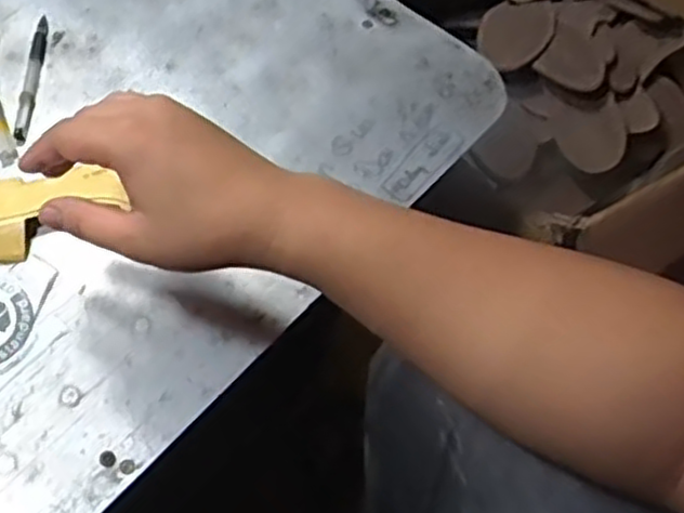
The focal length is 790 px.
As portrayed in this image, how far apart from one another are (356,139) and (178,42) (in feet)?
0.608

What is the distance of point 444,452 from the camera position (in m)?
0.503

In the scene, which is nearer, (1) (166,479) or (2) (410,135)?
(2) (410,135)

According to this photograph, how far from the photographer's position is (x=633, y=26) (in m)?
1.116

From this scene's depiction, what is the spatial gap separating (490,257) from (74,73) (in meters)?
0.413

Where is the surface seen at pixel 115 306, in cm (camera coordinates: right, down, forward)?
(-16.8, 3.7, 56.5)

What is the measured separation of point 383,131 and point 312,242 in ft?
0.850

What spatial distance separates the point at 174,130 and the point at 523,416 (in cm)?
24.4

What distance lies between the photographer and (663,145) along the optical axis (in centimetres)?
108.5

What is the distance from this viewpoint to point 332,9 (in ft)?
2.358

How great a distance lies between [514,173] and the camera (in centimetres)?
106.1

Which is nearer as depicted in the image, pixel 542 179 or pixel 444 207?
pixel 444 207

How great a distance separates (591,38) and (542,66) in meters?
0.074

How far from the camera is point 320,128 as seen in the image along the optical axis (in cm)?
66.4

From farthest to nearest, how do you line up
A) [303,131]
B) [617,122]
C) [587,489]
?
[617,122]
[303,131]
[587,489]

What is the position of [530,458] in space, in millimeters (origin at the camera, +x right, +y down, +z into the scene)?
(106, 116, 472)

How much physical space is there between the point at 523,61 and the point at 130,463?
2.298 feet

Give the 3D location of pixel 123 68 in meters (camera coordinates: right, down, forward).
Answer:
(-0.192, -0.165, 0.667)

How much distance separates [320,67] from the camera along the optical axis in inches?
27.23

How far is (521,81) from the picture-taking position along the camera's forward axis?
1.048m

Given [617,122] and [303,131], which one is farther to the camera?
[617,122]

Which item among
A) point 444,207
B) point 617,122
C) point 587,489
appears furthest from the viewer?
point 617,122

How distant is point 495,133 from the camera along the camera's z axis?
1.051m
